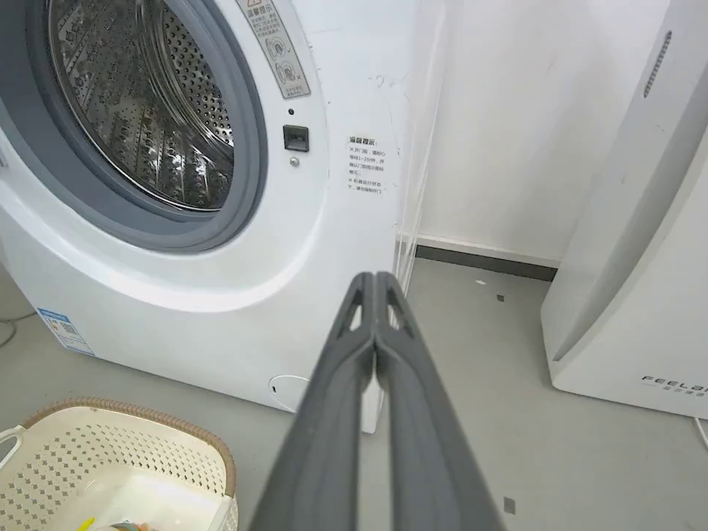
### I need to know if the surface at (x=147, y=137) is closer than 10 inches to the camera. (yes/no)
No.

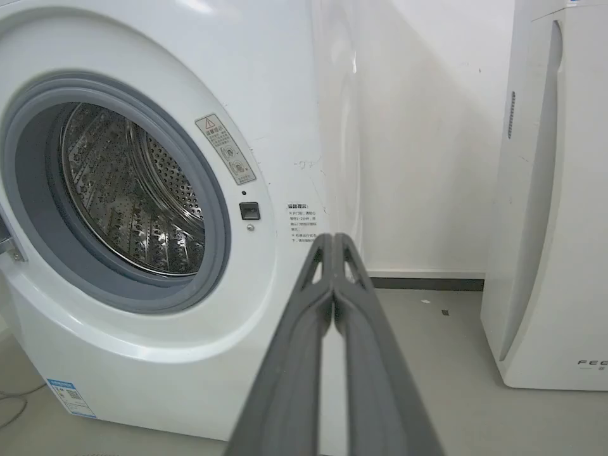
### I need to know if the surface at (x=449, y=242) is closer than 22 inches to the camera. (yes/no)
No.

